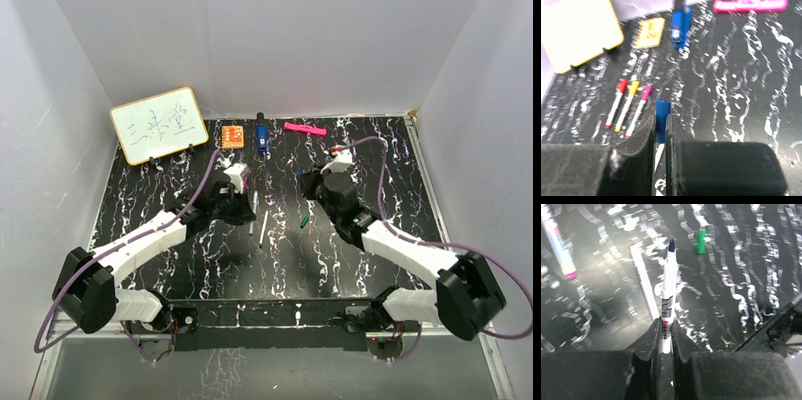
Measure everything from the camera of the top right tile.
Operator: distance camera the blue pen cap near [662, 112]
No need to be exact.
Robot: It's 0.14 m away.
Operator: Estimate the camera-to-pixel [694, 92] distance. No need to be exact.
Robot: About 0.36 m.
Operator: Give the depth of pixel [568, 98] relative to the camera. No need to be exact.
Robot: Around 0.55 m.
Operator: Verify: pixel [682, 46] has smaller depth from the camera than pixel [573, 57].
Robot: yep
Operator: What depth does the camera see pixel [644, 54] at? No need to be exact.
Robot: Depth: 0.48 m.
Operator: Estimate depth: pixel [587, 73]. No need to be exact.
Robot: Close to 0.57 m.
